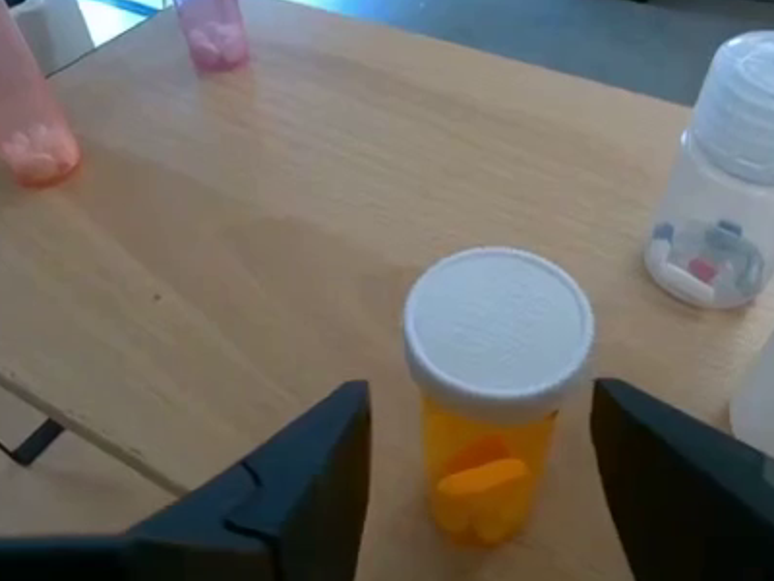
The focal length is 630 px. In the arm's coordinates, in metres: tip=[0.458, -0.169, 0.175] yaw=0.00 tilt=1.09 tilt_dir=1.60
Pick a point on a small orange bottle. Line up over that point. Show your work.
Small orange bottle: at (492, 413)
Spot straight below the gripper: (493, 402)
Offset right in the image ≈ -0.002 m
Offset up in the image ≈ -0.015 m
Image right, in the arm's axes = (cos(yaw), sin(yaw)) = (cos(0.00), sin(0.00)) = (1.000, 0.000)
Image up, in the arm's axes = (-sin(yaw), cos(yaw)) = (0.000, 1.000)
Move = offset right · image right + offset up · image up = -0.002 · (1.000, 0.000) + (-0.015) · (0.000, 1.000) = (-0.002, -0.015) m
Goal = tip + move = (0.458, -0.169) + (-0.002, -0.015) = (0.456, -0.184) m
Distance to move = √((-0.002)² + (-0.015)²) = 0.015 m
Lined up before moving (within 0.02 m)? 0.015 < 0.02, so yes
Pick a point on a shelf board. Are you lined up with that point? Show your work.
Shelf board: at (188, 239)
Spot straight below the gripper: (493, 402)
Offset right in the image ≈ -0.083 m
Offset up in the image ≈ 0.074 m
Image right, in the arm's axes = (cos(yaw), sin(yaw)) = (cos(0.00), sin(0.00)) = (1.000, 0.000)
Image up, in the arm's axes = (-sin(yaw), cos(yaw)) = (0.000, 1.000)
Move = offset right · image right + offset up · image up = -0.083 · (1.000, 0.000) + 0.074 · (0.000, 1.000) = (-0.083, 0.074) m
Goal = tip + move = (0.458, -0.169) + (-0.083, 0.074) = (0.375, -0.095) m
Distance to move = √((-0.083)² + 0.074²) = 0.111 m
Lined up (within 0.02 m)? 0.111 ≥ 0.02, so no
